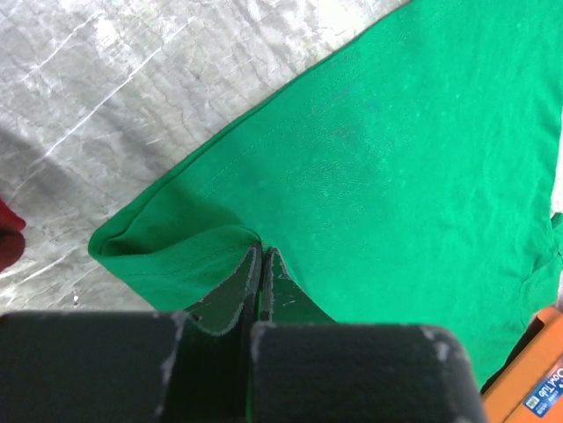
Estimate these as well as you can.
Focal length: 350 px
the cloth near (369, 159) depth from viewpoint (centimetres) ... 22.9
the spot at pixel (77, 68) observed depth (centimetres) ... 13.0
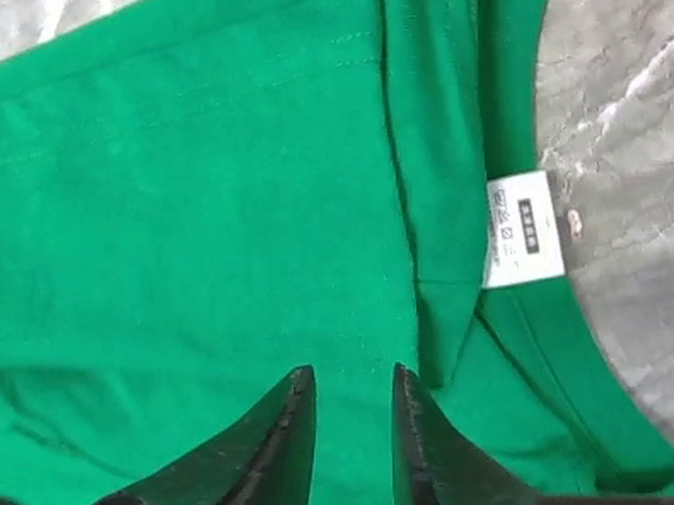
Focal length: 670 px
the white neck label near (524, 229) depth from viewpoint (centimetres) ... 19.4
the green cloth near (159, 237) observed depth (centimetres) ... 23.0
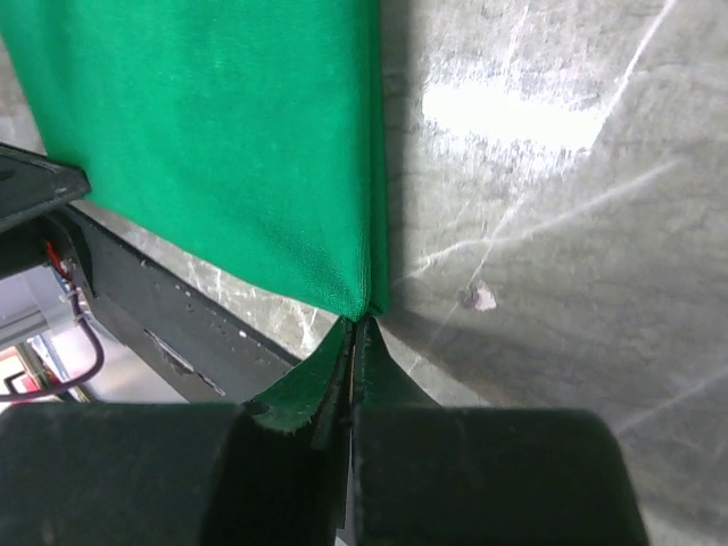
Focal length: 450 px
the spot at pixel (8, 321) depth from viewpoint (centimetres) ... 64.2
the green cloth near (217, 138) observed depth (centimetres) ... 16.3
